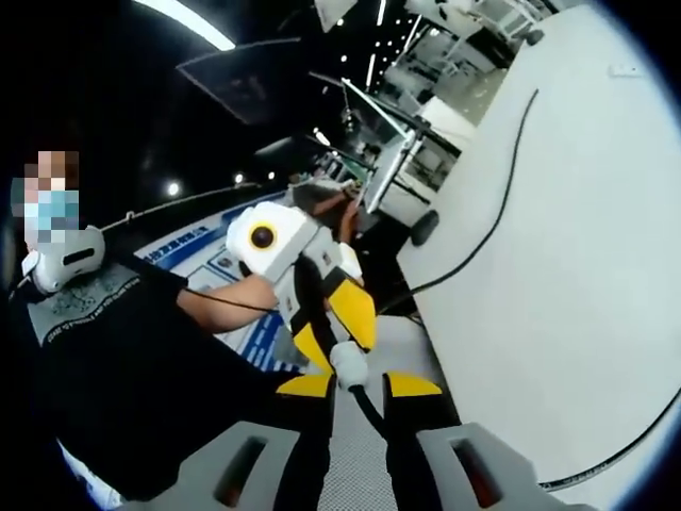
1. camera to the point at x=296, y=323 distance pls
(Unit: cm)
17.1 cm or so.
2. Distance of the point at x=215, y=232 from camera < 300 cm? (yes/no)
yes
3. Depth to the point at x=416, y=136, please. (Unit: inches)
It's about 20.3 in away.
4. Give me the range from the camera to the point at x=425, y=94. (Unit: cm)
I'd say 371.0 cm.
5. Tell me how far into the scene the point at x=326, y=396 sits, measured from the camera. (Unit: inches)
Approximately 3.1 in.
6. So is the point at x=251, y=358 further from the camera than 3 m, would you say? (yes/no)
no
